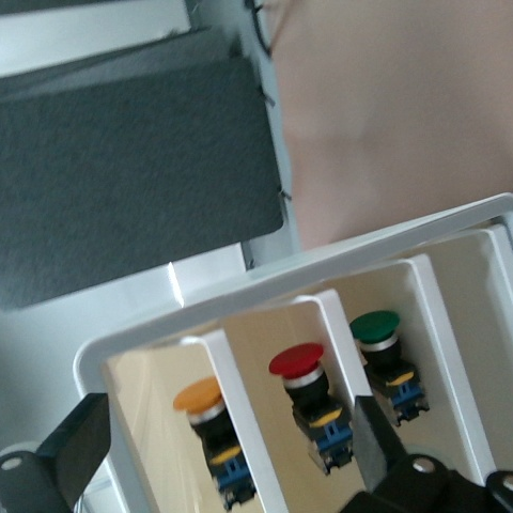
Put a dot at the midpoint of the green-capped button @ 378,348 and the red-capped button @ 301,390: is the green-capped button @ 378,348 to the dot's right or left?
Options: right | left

right

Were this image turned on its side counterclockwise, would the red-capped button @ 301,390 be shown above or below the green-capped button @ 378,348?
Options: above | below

below

